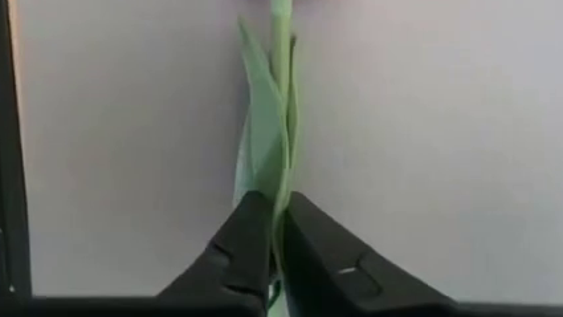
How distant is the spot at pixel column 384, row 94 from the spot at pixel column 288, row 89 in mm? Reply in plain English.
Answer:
The distance separating the spot at pixel column 288, row 89 and the spot at pixel column 384, row 94 is roughly 24 mm.
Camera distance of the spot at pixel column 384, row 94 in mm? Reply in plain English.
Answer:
The spot at pixel column 384, row 94 lies at roughly 107 mm from the camera.
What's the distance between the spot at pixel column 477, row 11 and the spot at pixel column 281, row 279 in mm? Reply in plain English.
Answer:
Taking depth into account, the spot at pixel column 477, row 11 and the spot at pixel column 281, row 279 are 77 mm apart.
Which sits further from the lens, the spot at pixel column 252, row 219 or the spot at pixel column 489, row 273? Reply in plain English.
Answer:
Of the spot at pixel column 489, row 273 and the spot at pixel column 252, row 219, the more distant from the viewpoint is the spot at pixel column 489, row 273.
